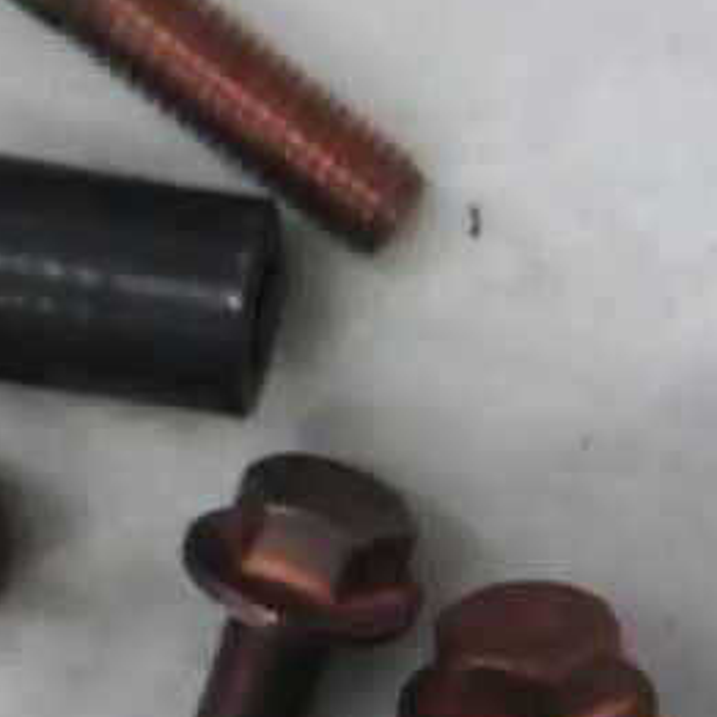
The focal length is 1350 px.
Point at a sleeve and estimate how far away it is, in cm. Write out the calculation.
Location: (34, 273)
Edges: (15, 382), (49, 162)
Size in the image = √((49 − 15)² + (382 − 162)²) = 223 px
True size ≈ 1.7 cm
Depth = focal length × true size ÷ size in the image = 1350 × 1.7 ÷ 223 = 10.3 cm
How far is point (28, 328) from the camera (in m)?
0.100
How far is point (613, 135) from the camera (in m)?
0.109
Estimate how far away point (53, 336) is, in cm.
10.0
